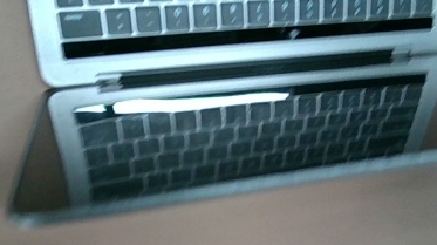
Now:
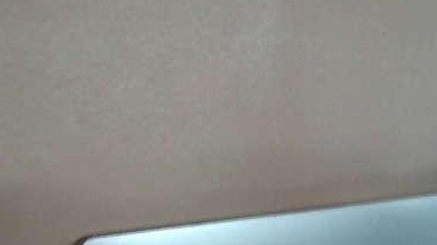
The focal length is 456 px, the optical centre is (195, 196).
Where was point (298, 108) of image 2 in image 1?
out of view
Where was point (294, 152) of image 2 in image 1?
out of view
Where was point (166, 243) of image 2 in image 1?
out of view
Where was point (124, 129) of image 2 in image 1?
out of view
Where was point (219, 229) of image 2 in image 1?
out of view
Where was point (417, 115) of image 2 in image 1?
out of view
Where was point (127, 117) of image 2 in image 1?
out of view
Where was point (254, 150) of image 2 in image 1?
out of view
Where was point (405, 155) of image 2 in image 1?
out of view
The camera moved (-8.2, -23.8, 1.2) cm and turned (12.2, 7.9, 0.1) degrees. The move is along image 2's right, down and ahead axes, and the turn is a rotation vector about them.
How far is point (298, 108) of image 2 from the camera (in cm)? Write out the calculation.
Match in image 1: out of view, so can't triangulate
Depth ≈ 28.8 cm
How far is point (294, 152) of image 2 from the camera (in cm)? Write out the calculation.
Match in image 1: out of view, so can't triangulate
Depth ≈ 29.1 cm
